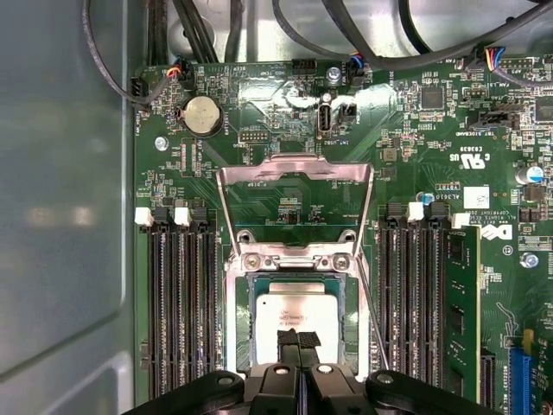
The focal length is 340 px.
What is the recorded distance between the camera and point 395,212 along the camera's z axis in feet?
0.532

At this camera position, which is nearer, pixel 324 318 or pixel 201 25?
pixel 324 318

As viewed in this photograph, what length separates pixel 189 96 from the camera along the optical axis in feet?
0.619

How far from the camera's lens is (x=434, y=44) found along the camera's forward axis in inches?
7.55

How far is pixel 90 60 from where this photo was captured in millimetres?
154

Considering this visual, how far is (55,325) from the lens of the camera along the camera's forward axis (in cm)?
13.2

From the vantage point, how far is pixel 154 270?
0.608ft

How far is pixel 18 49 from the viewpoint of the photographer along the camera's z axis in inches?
4.50

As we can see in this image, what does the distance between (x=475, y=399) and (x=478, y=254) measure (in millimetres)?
63

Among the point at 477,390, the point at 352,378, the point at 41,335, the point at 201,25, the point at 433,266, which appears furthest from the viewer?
the point at 201,25

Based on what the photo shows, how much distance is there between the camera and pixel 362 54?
0.160m

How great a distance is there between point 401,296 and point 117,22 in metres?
0.206

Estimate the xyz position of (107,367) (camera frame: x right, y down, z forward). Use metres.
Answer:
(-0.085, 0.078, 0.170)

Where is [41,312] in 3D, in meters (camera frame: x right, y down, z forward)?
(-0.087, 0.037, 0.125)

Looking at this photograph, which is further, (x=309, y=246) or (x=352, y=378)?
(x=309, y=246)

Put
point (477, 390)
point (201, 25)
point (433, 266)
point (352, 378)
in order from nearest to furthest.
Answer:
point (352, 378) < point (477, 390) < point (433, 266) < point (201, 25)

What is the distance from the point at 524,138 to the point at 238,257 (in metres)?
0.162

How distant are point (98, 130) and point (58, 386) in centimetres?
11.1

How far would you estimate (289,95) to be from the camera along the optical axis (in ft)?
0.607

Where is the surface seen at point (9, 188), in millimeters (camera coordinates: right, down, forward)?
(-88, -8, 111)

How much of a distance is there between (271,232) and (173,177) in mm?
62

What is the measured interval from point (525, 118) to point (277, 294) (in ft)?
0.521

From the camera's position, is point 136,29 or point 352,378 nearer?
point 352,378
